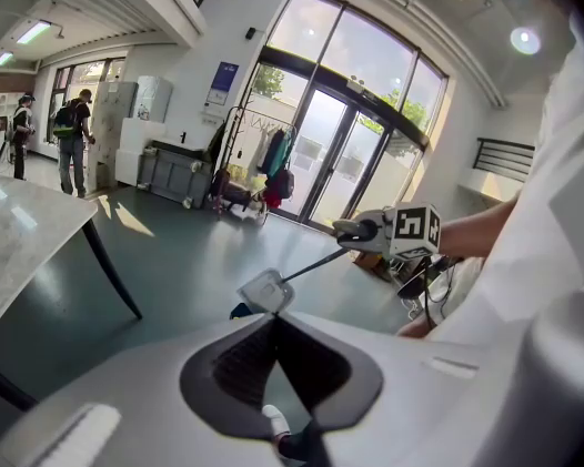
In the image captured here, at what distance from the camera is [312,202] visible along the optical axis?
9.941 ft

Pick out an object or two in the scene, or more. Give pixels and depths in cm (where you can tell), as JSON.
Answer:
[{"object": "pan", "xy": [267, 290]}, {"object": "dark can", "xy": [241, 312], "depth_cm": 81.1}]

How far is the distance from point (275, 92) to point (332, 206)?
220.3cm

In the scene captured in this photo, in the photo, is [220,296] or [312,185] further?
[312,185]

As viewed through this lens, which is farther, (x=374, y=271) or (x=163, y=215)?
(x=374, y=271)

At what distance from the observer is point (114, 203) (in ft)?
4.276

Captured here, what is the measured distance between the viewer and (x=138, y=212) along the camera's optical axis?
1398 mm

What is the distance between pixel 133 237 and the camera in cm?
109.7

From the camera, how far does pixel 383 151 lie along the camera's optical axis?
8.945ft

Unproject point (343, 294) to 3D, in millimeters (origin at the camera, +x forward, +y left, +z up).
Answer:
(1803, -586, -679)

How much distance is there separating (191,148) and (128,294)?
7.027 feet

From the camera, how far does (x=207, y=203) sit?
230.1 centimetres

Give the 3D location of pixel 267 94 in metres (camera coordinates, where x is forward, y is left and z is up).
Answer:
(2.178, 0.334, 2.202)

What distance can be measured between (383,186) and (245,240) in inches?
109.68

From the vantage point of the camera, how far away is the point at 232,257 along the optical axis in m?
1.528

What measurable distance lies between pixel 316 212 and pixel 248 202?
1.335 m

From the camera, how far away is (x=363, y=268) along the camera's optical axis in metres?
2.657
